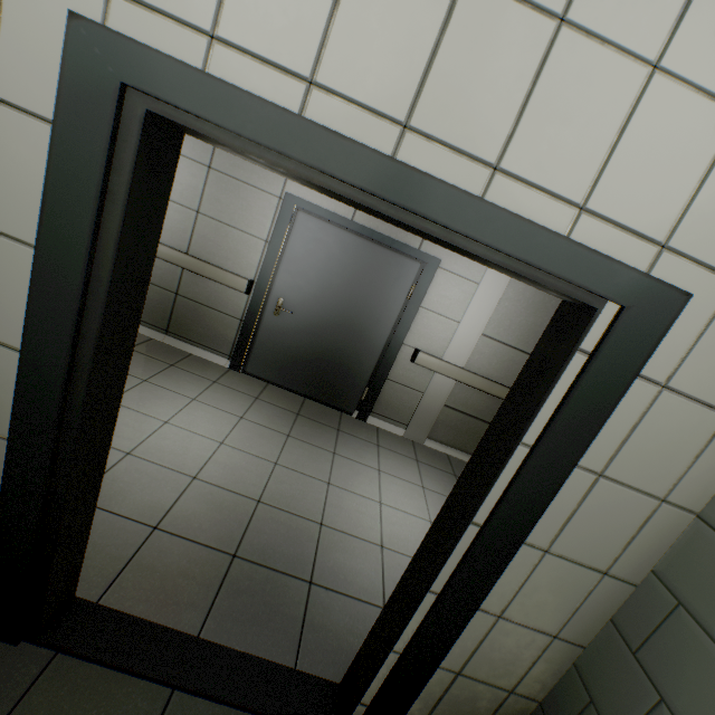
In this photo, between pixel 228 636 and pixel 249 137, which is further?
pixel 228 636

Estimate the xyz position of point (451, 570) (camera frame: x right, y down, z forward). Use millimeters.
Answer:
(340, 767, 1289)

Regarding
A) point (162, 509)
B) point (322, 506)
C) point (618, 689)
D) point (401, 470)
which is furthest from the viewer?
point (401, 470)

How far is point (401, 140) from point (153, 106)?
0.64 metres

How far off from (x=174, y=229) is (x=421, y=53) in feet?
13.0

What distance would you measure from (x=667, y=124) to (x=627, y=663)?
5.42 feet

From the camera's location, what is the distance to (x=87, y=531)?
1525 millimetres

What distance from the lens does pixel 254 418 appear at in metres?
3.67

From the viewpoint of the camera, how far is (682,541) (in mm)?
1198

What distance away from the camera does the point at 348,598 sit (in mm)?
2230

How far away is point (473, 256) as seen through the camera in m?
1.05

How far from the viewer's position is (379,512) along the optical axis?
10.2 feet

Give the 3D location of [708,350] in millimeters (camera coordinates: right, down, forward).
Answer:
(1015, -21, 1033)

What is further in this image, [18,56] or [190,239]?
[190,239]

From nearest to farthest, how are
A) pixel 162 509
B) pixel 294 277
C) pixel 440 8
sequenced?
pixel 440 8
pixel 162 509
pixel 294 277

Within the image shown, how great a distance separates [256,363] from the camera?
4.46 m

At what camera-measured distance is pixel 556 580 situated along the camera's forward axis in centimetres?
129

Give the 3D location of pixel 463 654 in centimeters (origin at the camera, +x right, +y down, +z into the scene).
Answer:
(41, 116, 140)

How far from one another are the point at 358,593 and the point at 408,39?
269 centimetres

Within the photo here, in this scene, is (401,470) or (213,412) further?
(401,470)

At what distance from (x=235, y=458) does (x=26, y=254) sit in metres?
2.28

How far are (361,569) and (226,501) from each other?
1.06 meters

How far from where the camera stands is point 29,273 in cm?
104
